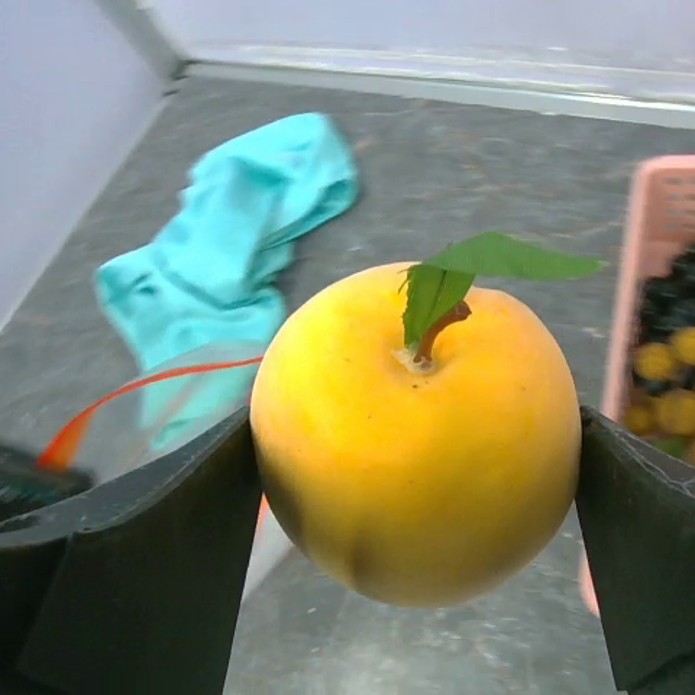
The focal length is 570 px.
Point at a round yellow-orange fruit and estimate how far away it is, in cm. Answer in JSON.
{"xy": [420, 484], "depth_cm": 10.1}
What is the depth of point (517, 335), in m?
0.115
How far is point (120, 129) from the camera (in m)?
0.775
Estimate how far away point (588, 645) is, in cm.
34.7
